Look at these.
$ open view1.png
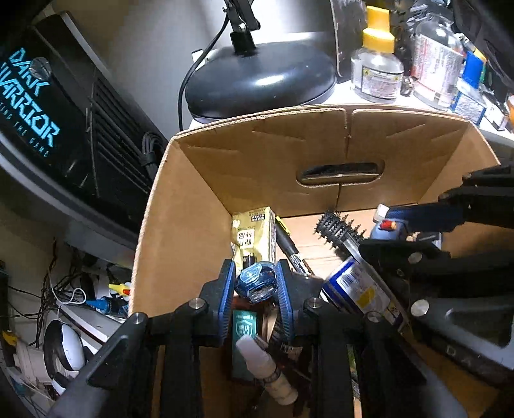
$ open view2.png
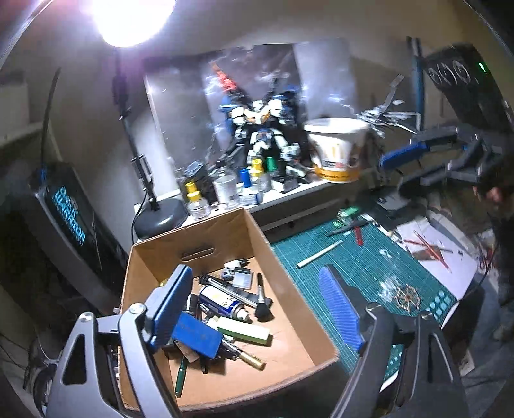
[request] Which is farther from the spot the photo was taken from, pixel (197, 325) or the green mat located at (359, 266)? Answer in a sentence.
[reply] In this photo, of pixel (197, 325) and the green mat located at (359, 266), the more distant one is the green mat located at (359, 266).
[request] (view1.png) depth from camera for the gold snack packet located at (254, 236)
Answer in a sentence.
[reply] By my estimate, the gold snack packet located at (254, 236) is 0.209 m from the camera.
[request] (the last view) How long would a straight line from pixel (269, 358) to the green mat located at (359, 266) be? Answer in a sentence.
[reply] Measured point to point, pixel (269, 358) and the green mat located at (359, 266) are 0.290 m apart.
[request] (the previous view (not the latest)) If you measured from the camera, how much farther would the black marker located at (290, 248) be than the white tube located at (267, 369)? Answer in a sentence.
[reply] The depth offset of the black marker located at (290, 248) relative to the white tube located at (267, 369) is 0.093 m.
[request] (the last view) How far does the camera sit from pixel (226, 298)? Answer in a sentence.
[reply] In camera coordinates, pixel (226, 298) has a depth of 0.362 m.
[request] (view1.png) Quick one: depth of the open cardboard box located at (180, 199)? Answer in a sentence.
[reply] The z-distance from the camera to the open cardboard box located at (180, 199) is 0.140 m.
